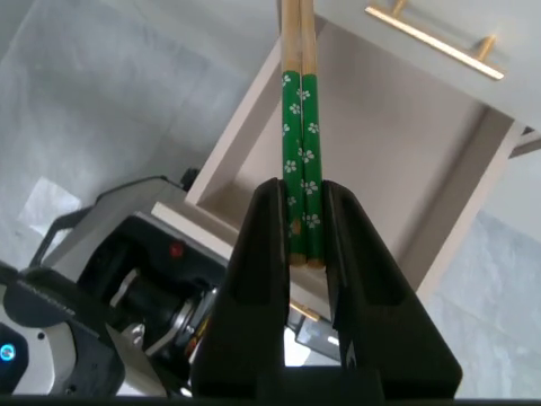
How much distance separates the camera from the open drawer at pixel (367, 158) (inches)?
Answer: About 26.1 inches.
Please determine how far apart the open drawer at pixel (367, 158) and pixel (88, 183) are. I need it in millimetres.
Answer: approx 875 millimetres
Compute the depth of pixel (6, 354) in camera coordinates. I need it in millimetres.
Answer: Looks like 281 millimetres.
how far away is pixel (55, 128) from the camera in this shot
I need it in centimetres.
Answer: Somewhere near 115.3 centimetres.
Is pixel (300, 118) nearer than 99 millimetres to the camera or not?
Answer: No.
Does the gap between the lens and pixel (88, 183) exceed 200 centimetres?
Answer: No.
